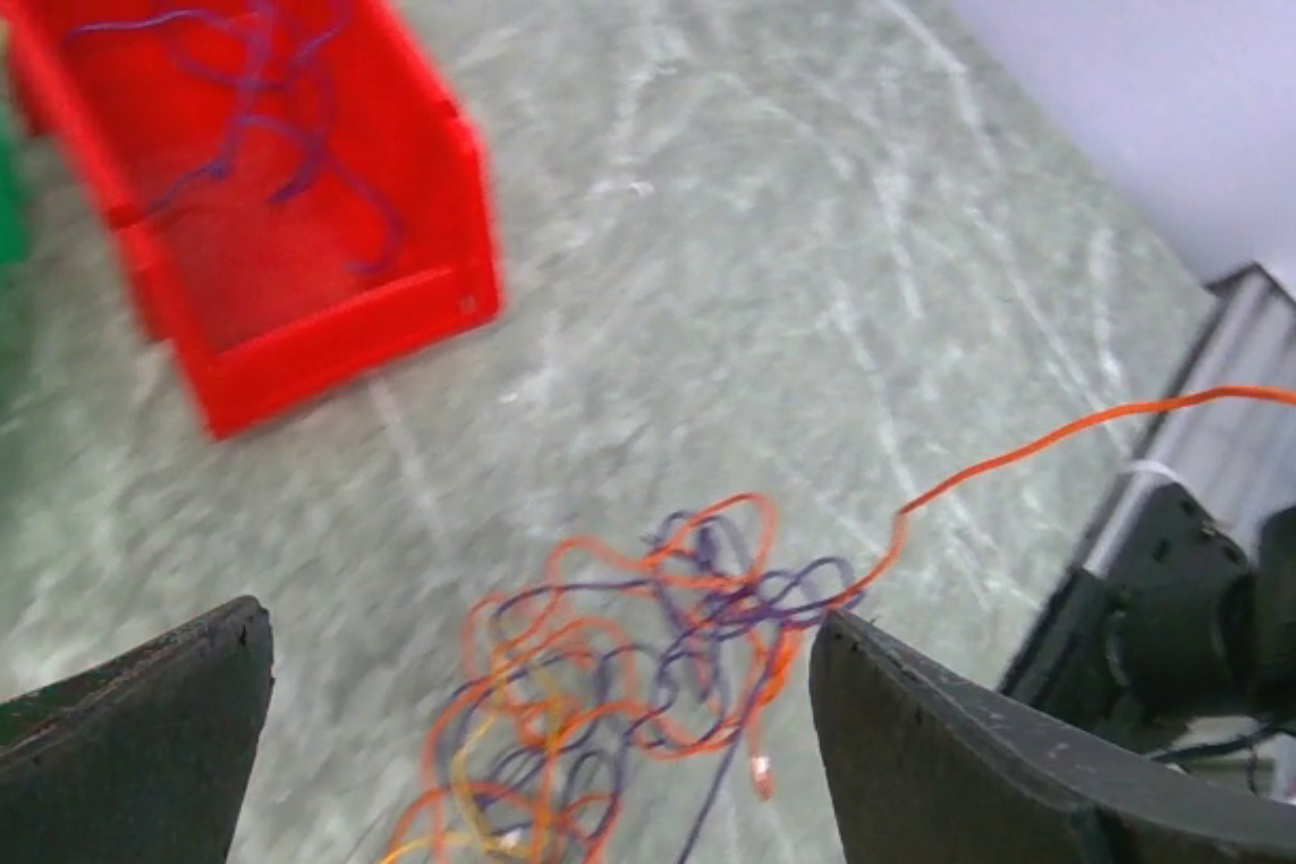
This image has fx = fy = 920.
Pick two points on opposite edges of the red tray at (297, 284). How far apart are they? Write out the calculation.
Real size ≈ 11.8 cm
Edge pixels: (104, 221), (434, 73)
Size in pixels = sqrt((434 - 104)^2 + (221 - 73)^2) = 362 px
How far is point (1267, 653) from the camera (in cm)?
34.3
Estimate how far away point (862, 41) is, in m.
0.504
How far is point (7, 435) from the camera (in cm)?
31.0
